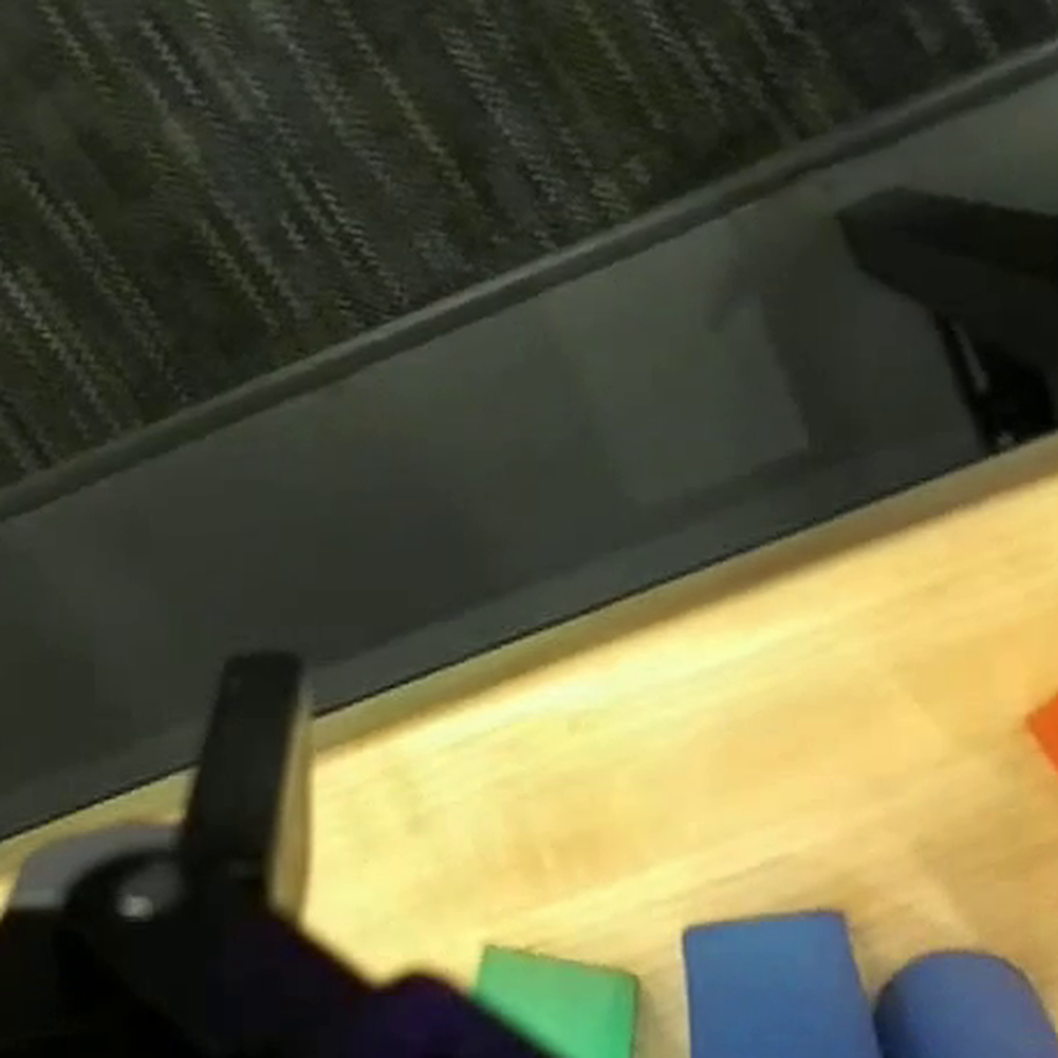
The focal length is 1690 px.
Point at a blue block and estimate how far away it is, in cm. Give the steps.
Pixel: (788, 1056)
Edge pixels: (692, 1027), (866, 1006)
Size in pixels = sqrt((866 - 692)**2 + (1027 - 1006)**2) = 175 px
Actual size ~ 3.5 cm
Distance from the camera = focal length * actual size / size in pixels = 1690 * 3.5 / 175 = 33.8 cm
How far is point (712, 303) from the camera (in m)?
1.42
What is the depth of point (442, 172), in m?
1.41
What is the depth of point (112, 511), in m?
1.50
